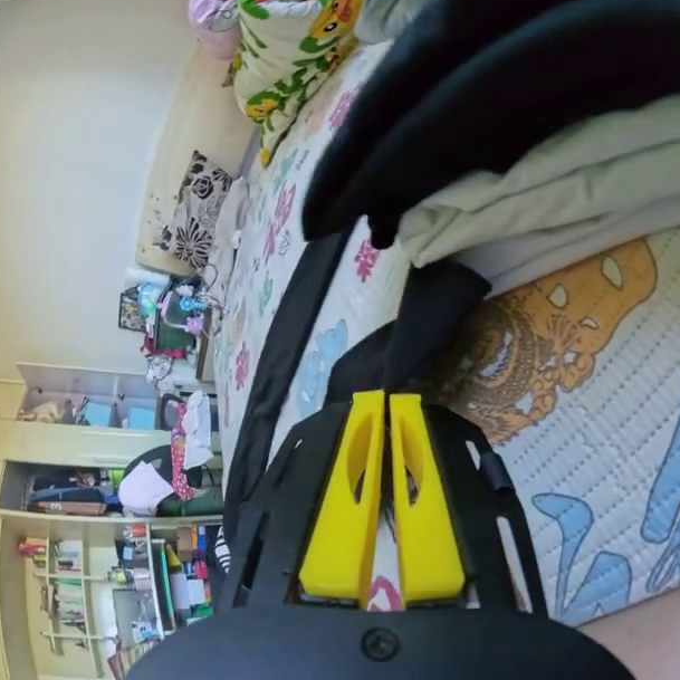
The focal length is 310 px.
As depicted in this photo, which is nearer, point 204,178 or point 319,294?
point 319,294

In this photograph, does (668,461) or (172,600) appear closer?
(668,461)

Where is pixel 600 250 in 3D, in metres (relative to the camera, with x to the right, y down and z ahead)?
(0.126, -0.052, 0.122)

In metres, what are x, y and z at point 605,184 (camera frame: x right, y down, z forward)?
(0.102, -0.070, 0.092)

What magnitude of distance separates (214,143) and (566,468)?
2.127 m

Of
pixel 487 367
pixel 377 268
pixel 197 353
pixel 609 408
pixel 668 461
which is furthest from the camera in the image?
pixel 197 353

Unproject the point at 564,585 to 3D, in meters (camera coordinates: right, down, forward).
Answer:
(0.113, 0.121, 0.099)

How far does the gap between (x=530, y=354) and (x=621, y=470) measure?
78 millimetres

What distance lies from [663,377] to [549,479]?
7.7 cm

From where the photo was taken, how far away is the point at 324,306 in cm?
39.7

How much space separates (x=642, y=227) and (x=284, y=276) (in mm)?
527

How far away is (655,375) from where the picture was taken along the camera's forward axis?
0.301 feet

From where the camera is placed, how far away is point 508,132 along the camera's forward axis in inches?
3.99

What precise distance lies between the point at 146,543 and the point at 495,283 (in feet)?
8.834

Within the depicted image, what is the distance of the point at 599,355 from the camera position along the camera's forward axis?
0.387 ft

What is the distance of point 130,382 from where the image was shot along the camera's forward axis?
2.521 metres

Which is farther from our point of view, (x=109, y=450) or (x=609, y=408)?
(x=109, y=450)

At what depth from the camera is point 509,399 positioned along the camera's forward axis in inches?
6.21

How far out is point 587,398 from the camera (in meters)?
0.119

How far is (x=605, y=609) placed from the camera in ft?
0.253

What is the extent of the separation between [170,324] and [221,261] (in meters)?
0.680

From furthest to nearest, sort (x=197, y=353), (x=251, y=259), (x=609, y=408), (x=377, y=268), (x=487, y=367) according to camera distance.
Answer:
1. (x=197, y=353)
2. (x=251, y=259)
3. (x=377, y=268)
4. (x=487, y=367)
5. (x=609, y=408)

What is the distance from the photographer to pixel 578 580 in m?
0.094
